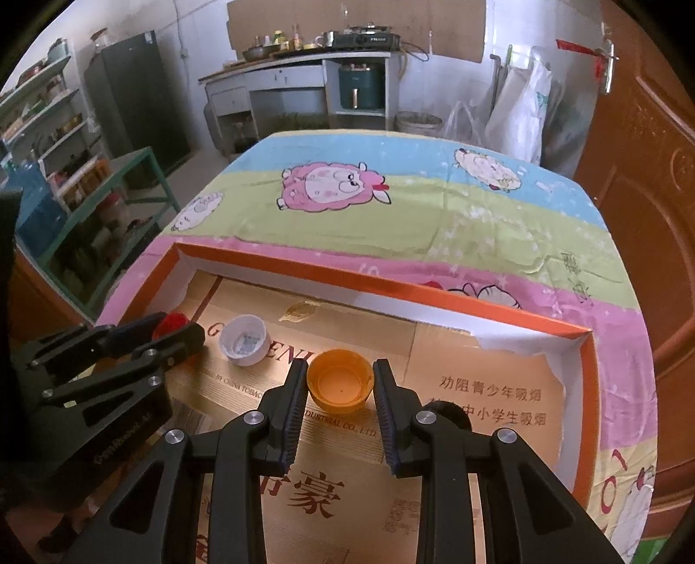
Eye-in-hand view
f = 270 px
In camera coordinates, the orange translucent cap @ column 340, row 385 has a depth of 0.12 meters.
Pixel column 196, row 225 and pixel column 550, row 290 differ in depth, and the closer of them is pixel column 550, row 290.
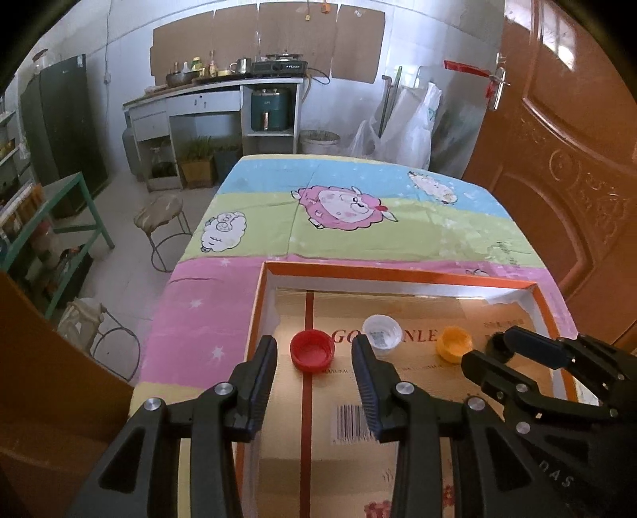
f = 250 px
In camera coordinates, the orange-rimmed box @ column 399, row 274 has a depth of 0.19 meters.
The orange cap @ column 454, row 342 and the cartoon sheep cloth @ column 347, row 207 differ in depth, and the closer of them is the orange cap.
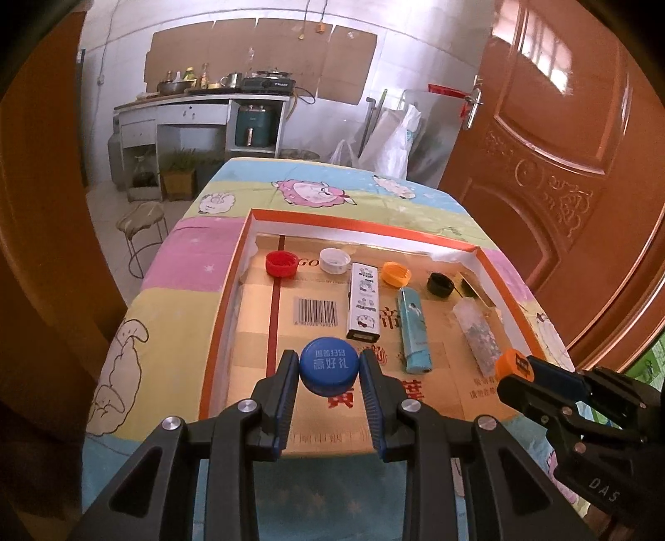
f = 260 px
In camera coordinates, the white cap @ column 335, row 261 has a depth of 0.25 meters.
The teal lighter @ column 414, row 331 and the red cap @ column 282, row 263 differ in depth, and the closer of them is the teal lighter.
